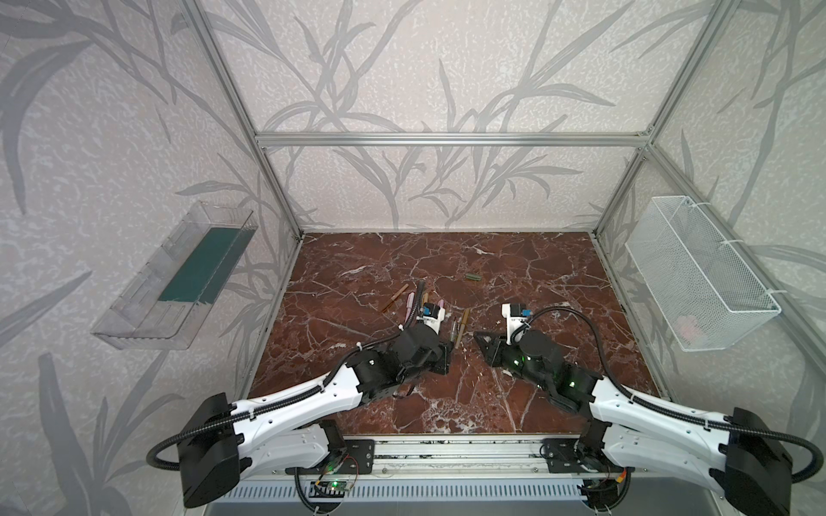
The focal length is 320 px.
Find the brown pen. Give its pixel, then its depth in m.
(404, 287), 1.071 m
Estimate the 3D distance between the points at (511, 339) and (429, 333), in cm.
19.6
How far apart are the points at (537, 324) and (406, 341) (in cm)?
56.3
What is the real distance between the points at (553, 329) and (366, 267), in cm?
65.7
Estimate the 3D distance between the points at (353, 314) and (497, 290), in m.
0.480
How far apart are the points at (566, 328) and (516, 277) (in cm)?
22.8
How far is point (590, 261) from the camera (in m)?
1.156
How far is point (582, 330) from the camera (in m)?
0.974
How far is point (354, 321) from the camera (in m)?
0.996
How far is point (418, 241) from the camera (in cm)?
121.2
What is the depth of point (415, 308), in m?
0.576
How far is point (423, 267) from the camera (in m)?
1.135
